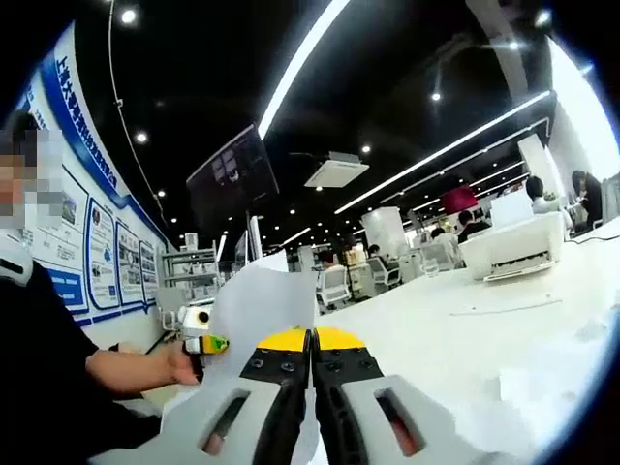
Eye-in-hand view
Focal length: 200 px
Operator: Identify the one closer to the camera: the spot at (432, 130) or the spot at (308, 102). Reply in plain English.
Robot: Should be the spot at (308, 102).
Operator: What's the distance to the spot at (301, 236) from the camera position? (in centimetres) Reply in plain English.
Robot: Maybe 538 cm.
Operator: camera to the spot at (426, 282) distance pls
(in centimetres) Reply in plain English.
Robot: Depth: 81 cm.
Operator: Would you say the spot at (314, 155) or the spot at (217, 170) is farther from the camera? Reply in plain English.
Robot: It's the spot at (314, 155).
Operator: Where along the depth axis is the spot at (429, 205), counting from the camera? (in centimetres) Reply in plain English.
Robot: It's about 553 cm away.
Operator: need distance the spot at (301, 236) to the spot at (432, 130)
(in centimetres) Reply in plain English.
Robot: The distance is about 401 cm.
